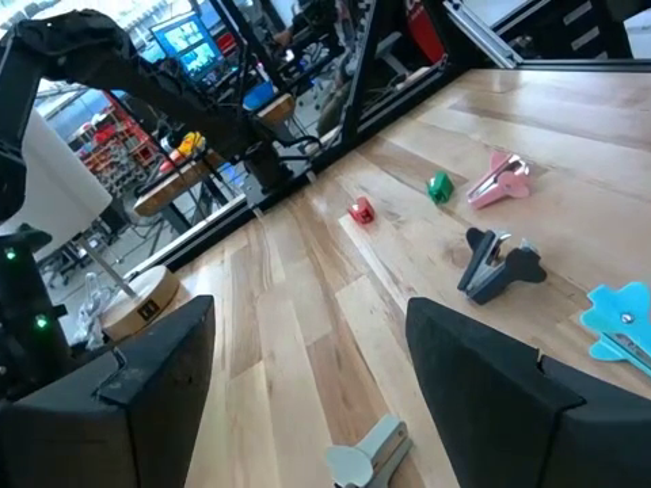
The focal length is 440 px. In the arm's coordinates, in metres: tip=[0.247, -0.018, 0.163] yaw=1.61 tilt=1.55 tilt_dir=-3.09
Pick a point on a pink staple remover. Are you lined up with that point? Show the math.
Pink staple remover: pixel (503, 183)
Where the gripper would land, going straight down: below the image
Offset right in the image ≈ 0.139 m
Offset up in the image ≈ 0.281 m
Image right, in the arm's axes = (cos(yaw), sin(yaw)) = (cos(1.61), sin(1.61)) = (-0.039, 0.999)
Image up, in the arm's axes = (-sin(yaw), cos(yaw)) = (-0.999, -0.039)
Move = offset right × image right + offset up × image up = 0.139 × (-0.039, 0.999) + 0.281 × (-0.999, -0.039) = (-0.286, 0.128) m
Goal = tip + move = (0.247, -0.018) + (-0.286, 0.128) = (-0.039, 0.110) m
Distance to move = √((-0.286)² + 0.128²) = 0.313 m
Lined up (within 0.02 m)? 0.313 ≥ 0.02, so no
